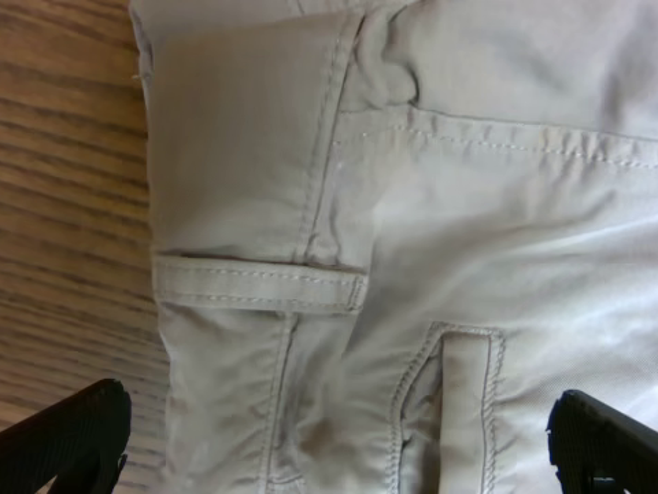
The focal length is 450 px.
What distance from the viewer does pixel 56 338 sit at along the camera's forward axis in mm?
151

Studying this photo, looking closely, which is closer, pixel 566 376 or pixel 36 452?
pixel 36 452

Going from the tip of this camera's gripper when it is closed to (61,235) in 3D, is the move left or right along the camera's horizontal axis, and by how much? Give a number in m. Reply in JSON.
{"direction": "left", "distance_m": 0.087}

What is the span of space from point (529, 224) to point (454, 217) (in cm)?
2.6

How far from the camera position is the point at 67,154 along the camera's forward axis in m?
0.138

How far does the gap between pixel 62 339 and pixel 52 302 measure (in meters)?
0.013

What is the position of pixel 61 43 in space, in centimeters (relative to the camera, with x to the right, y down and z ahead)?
(-7.8, -5.9, 13.1)

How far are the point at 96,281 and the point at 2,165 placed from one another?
44 millimetres

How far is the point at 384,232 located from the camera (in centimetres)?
14.1

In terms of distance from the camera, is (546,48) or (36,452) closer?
(36,452)

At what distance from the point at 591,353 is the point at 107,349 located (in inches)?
6.66

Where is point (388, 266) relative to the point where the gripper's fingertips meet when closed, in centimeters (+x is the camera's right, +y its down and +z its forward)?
(1.7, -2.8, 4.9)

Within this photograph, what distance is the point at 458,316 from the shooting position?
147 millimetres

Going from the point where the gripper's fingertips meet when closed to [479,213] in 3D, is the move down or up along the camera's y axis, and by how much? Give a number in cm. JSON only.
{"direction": "up", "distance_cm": 4.5}

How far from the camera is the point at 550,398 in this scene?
0.507 feet

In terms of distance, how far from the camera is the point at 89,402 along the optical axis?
0.273 feet

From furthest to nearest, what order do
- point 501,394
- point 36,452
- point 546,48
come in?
point 501,394 → point 546,48 → point 36,452

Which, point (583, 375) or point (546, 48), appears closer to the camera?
point (546, 48)

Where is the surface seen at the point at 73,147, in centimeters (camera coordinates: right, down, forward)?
(-7.8, -3.0, 13.8)

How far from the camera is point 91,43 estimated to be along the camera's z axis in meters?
0.131

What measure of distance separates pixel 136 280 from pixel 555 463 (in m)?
0.129

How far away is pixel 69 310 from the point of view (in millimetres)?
149

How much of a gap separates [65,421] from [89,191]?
0.085 m

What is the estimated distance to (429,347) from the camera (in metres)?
0.147

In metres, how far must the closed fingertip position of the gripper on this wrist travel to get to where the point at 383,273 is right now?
0.057

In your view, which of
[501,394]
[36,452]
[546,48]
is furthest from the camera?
[501,394]

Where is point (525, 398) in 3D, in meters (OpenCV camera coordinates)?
(0.069, 0.053, 0.153)
